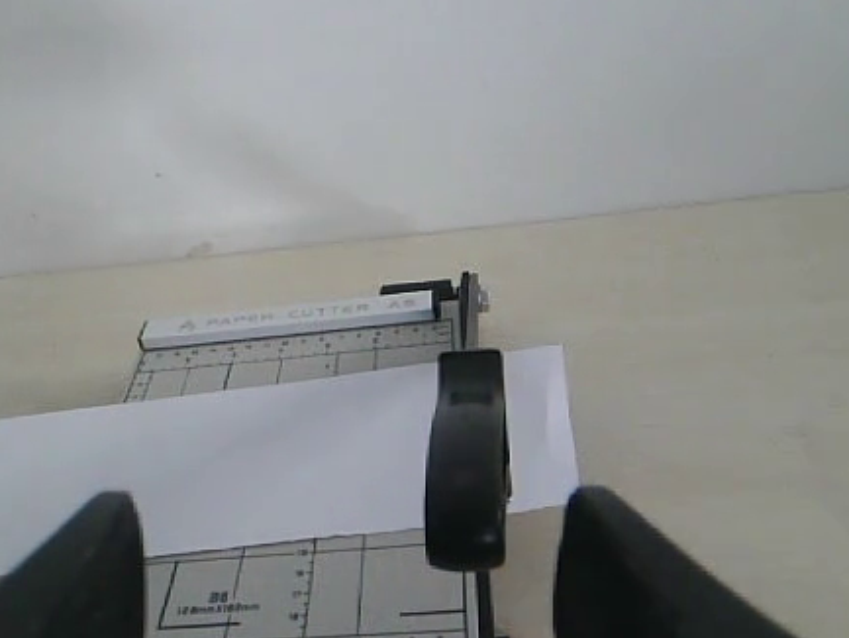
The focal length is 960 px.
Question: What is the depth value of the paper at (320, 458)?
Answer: About 17.2 in.

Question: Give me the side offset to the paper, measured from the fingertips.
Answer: Left by 0.5 in.

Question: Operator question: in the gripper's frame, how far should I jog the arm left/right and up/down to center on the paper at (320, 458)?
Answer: Left by 0.5 in, down by 5.9 in.

